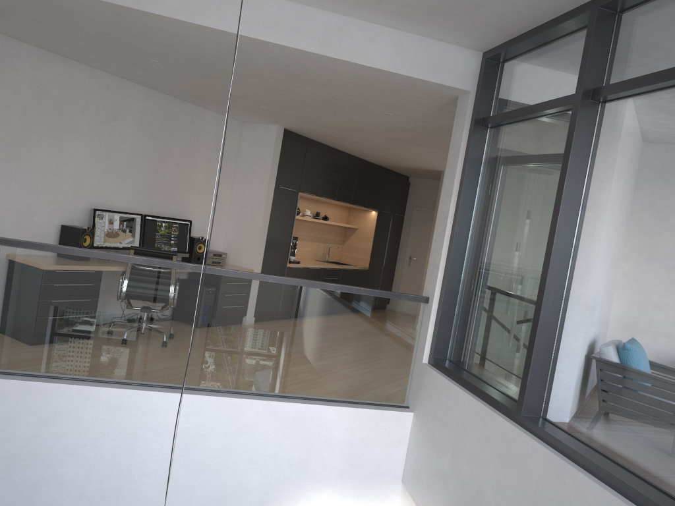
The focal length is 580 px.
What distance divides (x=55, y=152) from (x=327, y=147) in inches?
165

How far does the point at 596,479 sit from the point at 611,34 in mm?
2317

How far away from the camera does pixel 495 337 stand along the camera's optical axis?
389 centimetres

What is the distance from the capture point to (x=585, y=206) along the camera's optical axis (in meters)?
3.21

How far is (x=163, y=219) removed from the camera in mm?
6933

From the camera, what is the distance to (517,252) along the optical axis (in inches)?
149

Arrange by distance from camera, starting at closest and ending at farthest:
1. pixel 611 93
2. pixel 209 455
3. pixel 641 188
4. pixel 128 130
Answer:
pixel 641 188 < pixel 611 93 < pixel 209 455 < pixel 128 130

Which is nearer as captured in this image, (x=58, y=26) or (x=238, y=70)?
(x=58, y=26)

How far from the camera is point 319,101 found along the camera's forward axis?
5725 mm

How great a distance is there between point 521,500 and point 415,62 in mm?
2980

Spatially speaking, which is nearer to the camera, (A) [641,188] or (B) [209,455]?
(A) [641,188]

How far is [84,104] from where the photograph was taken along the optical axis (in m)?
5.94

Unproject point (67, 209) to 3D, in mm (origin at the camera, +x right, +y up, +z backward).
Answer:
(-2760, 448, -5976)

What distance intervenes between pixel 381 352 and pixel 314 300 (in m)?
0.69

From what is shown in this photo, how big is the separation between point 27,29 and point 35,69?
27.9 inches

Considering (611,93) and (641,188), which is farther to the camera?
(611,93)

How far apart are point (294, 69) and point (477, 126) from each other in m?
1.51

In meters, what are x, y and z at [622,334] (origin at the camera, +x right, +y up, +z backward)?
(1.37, -0.39, -2.82)

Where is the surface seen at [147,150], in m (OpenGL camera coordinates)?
(-2.18, 1.18, -6.72)

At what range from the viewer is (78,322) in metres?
3.96

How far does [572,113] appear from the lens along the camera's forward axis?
128 inches

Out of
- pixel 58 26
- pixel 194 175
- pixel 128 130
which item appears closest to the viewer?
pixel 58 26

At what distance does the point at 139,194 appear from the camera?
673 cm
